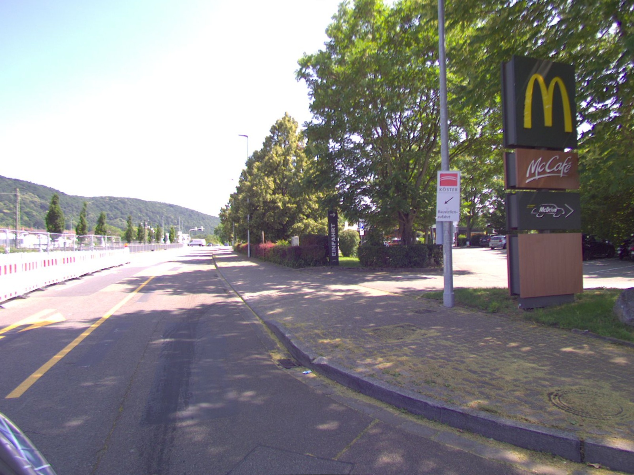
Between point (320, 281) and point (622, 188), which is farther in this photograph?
point (320, 281)

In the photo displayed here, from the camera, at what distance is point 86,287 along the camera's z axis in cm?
1432

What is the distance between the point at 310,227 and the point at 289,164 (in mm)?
5640

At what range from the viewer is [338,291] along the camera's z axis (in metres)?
11.1

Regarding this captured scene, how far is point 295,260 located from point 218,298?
804 centimetres

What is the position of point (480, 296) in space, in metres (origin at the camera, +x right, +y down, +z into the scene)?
(3.34, 1.17, 8.04)

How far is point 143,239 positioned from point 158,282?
2389 inches

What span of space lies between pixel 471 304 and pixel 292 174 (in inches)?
1024

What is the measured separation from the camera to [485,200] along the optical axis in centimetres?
5475

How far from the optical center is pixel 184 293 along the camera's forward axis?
1282cm

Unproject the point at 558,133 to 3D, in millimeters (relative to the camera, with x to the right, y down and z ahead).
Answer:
(4354, -1818, 7056)

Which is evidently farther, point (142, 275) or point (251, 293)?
point (142, 275)

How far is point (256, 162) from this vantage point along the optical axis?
113 feet

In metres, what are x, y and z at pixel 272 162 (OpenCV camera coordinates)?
(-3.40, -5.59, 30.45)

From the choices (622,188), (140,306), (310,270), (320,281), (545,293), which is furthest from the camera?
(310,270)

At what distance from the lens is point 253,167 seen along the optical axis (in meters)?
32.2

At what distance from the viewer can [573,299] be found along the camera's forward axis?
23.2ft

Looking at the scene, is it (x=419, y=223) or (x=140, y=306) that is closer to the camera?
(x=140, y=306)

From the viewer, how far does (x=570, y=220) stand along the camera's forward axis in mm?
7053

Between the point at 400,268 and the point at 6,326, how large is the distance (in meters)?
13.9

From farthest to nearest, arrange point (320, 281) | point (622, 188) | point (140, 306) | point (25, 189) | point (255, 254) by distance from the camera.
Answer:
point (25, 189)
point (255, 254)
point (320, 281)
point (140, 306)
point (622, 188)

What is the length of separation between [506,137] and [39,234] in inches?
637

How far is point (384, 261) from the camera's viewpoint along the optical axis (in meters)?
17.8
